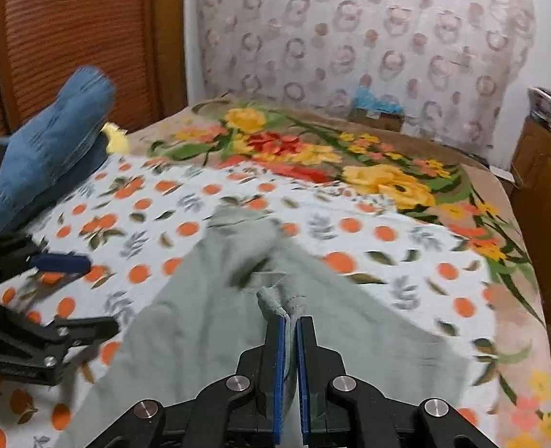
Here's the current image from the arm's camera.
**Give a pixel on a flowered blanket, and its distance along the optical axis in inches.**
(368, 172), 36.5 inches

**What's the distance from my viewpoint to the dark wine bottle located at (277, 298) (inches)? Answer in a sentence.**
The camera can't see the dark wine bottle from here.

